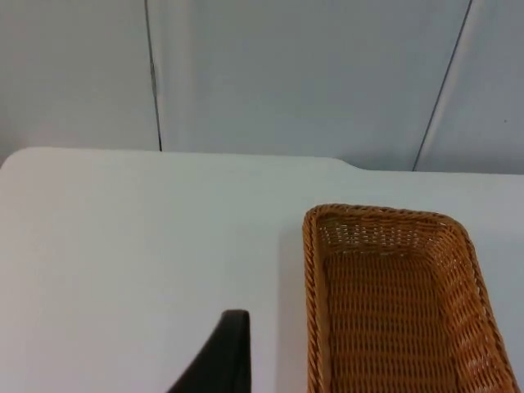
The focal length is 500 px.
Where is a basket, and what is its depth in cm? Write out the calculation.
Position in the image: (401, 321)
Edge pixels: (306, 298), (487, 298)
Span in pixels = 487 − 306 = 181 px
True span ≈ 18.8 cm
Distance = focal length × true span / span in pixels = 500 × 18.8 / 181 = 51.9 cm
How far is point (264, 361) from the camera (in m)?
0.517
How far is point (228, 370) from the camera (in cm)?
12.0
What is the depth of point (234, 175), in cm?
73.4
